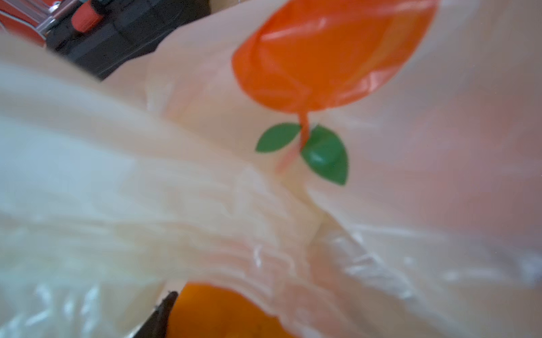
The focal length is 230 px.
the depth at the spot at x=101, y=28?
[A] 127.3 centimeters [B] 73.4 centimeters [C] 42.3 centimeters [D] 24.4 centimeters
D
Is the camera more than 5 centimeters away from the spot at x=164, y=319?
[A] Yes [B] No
A
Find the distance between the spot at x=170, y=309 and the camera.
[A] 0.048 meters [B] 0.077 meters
B
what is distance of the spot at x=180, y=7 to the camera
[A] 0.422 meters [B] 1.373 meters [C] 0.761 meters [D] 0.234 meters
D
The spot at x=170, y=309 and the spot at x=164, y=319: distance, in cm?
0.3 centimeters
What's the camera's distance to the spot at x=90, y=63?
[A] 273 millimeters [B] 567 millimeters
A
